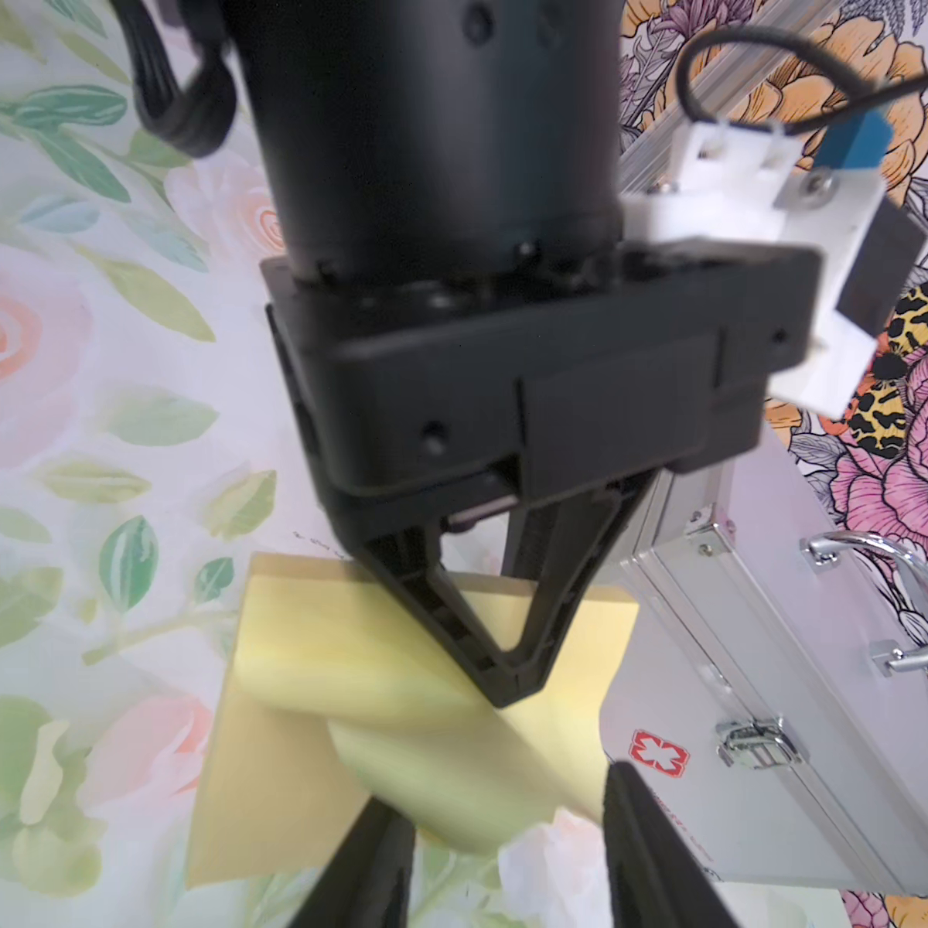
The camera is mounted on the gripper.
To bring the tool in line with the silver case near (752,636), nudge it right.
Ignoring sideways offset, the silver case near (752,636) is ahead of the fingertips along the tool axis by 0.131 metres.
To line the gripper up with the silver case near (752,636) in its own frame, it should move 0.115 metres right and 0.084 metres down.
